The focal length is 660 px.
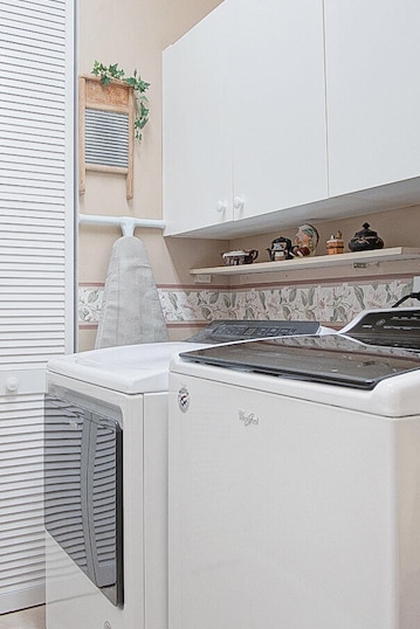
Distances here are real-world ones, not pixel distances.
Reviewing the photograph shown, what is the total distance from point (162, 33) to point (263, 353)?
188 centimetres

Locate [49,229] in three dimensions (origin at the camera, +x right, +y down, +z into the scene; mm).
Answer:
(-604, -321, 2457)

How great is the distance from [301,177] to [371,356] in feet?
2.67

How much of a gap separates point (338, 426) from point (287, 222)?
1356 millimetres

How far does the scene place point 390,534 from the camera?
36.6 inches

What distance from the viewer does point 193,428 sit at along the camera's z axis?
4.68ft

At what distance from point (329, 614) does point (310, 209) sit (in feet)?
3.95

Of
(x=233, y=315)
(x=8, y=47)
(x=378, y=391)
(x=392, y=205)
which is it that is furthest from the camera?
(x=233, y=315)

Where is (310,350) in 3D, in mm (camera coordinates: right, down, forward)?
(200, 70, 1329)

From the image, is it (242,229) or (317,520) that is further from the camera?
(242,229)

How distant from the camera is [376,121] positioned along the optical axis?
1574mm

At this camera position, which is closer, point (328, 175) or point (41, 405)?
point (328, 175)

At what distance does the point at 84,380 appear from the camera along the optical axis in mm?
1768

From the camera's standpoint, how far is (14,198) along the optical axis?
7.82 ft

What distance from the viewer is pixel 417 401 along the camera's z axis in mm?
939

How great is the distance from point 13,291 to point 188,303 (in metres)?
0.74

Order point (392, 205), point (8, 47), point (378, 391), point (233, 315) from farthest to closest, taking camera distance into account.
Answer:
1. point (233, 315)
2. point (8, 47)
3. point (392, 205)
4. point (378, 391)

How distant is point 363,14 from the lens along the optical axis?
62.6 inches

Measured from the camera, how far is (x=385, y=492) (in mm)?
935

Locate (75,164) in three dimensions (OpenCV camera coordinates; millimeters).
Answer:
(-522, -584, 2521)

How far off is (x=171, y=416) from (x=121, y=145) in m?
1.44

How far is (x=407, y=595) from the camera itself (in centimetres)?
94

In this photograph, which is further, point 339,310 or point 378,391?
point 339,310
